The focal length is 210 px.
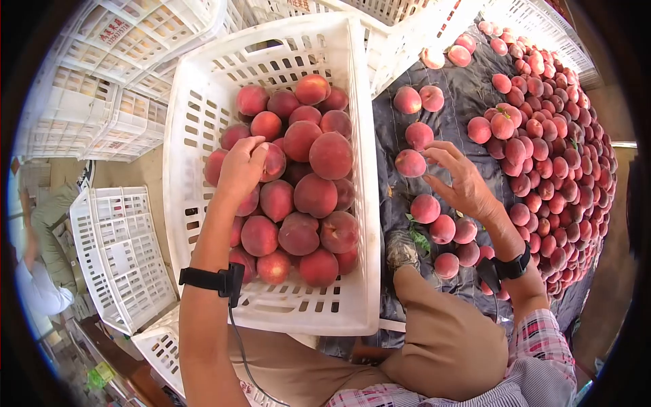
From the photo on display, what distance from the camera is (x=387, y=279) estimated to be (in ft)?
1.862

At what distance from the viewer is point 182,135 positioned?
298 mm

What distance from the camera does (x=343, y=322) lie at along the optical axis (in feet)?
0.918

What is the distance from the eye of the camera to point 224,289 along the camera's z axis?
0.224 m

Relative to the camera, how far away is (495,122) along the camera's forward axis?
39.5 cm

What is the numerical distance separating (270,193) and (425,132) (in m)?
0.400

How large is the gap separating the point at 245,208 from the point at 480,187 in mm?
394

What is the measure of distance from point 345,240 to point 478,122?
1.697 feet

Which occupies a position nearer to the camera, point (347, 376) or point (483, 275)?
point (483, 275)

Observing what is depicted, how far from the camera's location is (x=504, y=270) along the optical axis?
23.3 cm

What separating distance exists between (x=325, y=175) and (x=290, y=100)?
0.225 metres

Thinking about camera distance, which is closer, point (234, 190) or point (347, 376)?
point (234, 190)

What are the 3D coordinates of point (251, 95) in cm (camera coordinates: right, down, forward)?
(-17.2, -26.1, 40.3)

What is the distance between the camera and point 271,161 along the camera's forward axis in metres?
0.362

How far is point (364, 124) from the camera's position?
0.239 metres

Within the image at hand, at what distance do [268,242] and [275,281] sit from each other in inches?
3.39

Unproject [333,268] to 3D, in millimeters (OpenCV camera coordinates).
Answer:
(14, 114, 390)

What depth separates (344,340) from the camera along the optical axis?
22.96 inches

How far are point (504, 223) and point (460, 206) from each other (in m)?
0.082

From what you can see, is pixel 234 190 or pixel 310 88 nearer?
pixel 234 190

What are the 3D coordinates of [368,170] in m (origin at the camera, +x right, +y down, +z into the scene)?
(0.050, -0.047, 0.243)
